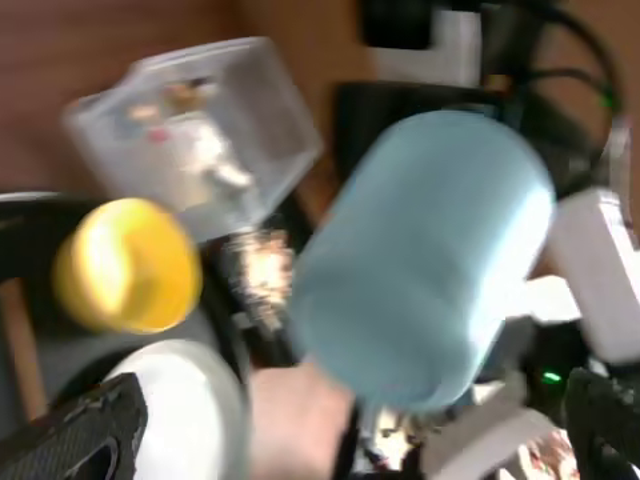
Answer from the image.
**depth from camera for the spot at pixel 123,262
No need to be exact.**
17 in.

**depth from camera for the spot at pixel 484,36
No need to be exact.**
10 in.

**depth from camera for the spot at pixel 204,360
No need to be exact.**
18 in.

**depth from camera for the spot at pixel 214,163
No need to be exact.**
23 in.

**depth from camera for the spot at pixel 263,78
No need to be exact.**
27 in.

